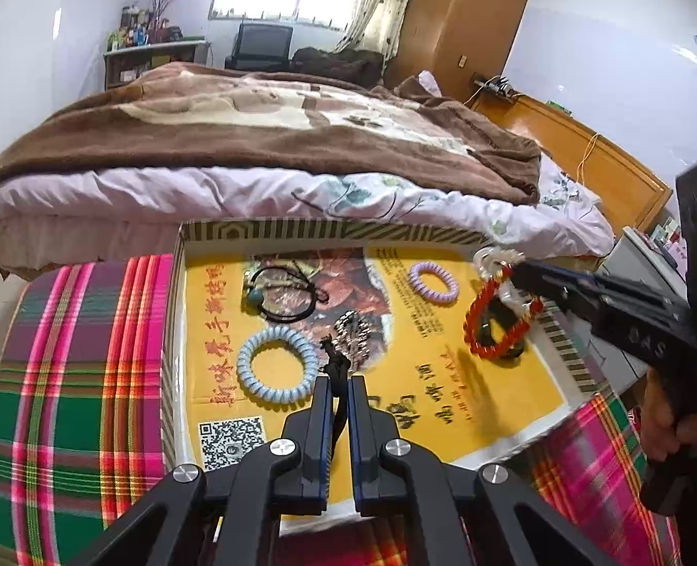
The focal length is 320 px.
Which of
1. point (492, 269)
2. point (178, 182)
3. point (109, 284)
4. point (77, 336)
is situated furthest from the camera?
point (178, 182)

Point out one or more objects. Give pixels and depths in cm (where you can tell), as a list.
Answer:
- yellow-lined tray [223,273]: 24.7 cm
- brown blanket [264,125]: 70.5 cm
- plaid cloth [75,380]
- light blue coil band [277,362]
- teal bead [255,296]: 22.3 cm
- sparkly chain [354,329]

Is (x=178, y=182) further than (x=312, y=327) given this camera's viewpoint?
Yes

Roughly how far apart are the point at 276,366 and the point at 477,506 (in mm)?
161

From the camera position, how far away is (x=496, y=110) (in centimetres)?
168.4

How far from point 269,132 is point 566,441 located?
775 millimetres

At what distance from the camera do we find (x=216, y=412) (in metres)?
0.163

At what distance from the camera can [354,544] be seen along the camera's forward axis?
0.126 m

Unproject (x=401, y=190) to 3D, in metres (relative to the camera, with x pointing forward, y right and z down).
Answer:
(0.572, 0.099, -0.174)

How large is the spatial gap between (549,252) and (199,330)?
2.950 ft

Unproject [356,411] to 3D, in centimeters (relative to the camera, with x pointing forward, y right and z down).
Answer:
(9.2, 0.3, 4.0)

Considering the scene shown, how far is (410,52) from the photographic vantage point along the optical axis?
6.114 ft

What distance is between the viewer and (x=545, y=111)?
1343mm

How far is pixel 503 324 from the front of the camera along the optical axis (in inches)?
11.09

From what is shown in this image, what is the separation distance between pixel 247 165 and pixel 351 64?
2025 mm

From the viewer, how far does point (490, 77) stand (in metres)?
1.690

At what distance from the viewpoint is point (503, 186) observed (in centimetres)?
87.0

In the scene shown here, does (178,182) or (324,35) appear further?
(324,35)
